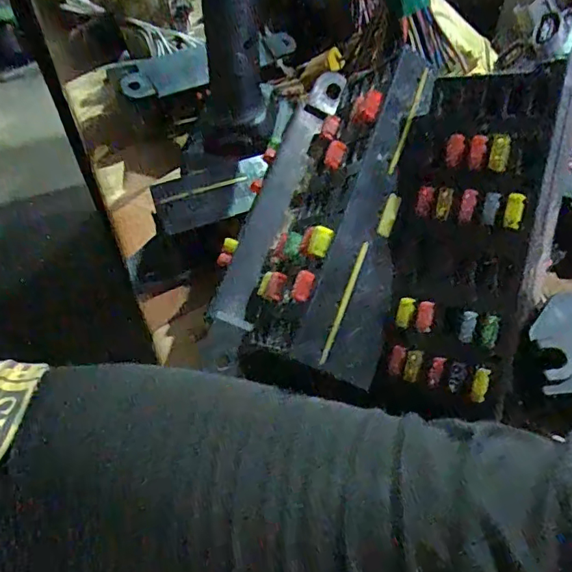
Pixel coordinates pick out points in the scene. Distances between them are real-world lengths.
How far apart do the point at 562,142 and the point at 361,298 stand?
8.9 cm

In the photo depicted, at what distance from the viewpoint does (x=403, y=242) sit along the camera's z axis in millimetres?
195

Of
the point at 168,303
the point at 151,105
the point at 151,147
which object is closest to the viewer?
the point at 168,303

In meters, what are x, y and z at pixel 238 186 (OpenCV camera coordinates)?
(-0.026, -0.055, 0.277)

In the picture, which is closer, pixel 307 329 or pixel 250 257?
pixel 307 329

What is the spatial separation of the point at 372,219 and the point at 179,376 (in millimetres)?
99

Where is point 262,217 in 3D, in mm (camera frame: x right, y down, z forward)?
(-11, -33, 238)

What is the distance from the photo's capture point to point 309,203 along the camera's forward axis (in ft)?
0.73

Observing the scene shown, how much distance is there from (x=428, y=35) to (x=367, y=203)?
186mm

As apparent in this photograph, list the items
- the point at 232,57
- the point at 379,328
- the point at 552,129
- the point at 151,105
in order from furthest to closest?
the point at 151,105, the point at 232,57, the point at 379,328, the point at 552,129

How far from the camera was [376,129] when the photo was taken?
7.81 inches

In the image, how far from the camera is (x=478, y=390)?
17.6 cm

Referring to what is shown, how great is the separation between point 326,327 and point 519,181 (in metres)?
0.08

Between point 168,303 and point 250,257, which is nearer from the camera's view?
point 250,257

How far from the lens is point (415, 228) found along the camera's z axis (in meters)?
0.19

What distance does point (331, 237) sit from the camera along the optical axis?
192mm

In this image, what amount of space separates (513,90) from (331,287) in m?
0.09

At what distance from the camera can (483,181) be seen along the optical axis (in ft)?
0.57

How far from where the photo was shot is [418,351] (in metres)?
0.19

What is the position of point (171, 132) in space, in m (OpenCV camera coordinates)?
(-0.101, -0.136, 0.442)

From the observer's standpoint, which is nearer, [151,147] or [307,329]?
[307,329]

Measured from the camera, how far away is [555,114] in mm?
167
